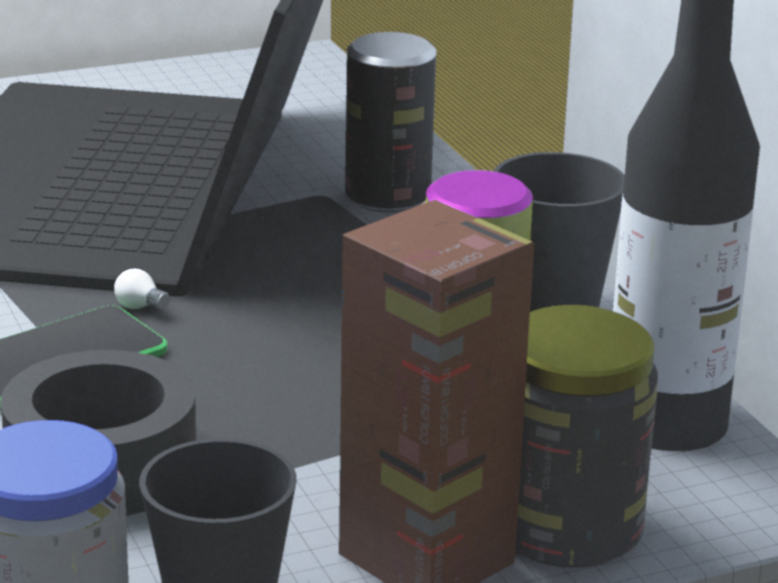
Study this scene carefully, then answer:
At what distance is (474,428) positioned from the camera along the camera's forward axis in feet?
3.39

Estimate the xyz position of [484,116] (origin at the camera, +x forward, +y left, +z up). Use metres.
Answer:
(4.054, -0.193, 0.353)

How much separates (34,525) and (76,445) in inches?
2.04

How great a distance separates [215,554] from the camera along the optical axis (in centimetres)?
100.4

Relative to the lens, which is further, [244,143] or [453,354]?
[244,143]

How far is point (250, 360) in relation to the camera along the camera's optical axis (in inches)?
51.21

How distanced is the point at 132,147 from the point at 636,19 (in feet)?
1.70

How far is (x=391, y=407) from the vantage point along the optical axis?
1.03 metres

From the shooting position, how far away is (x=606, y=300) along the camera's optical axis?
138.8 centimetres

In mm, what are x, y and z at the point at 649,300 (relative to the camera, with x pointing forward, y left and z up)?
(1174, -152, -5)

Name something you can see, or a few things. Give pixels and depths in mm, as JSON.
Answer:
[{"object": "box", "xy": [432, 394], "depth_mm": 1004}, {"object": "cup", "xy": [569, 228], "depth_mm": 1287}]

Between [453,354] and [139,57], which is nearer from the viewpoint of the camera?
[453,354]

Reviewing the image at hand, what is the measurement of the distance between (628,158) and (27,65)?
77.6 cm

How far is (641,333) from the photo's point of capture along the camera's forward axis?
42.62 inches

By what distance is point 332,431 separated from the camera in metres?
1.22

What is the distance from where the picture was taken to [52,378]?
1.18 metres

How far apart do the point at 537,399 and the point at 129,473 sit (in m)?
0.24

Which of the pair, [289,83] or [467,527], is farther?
[289,83]
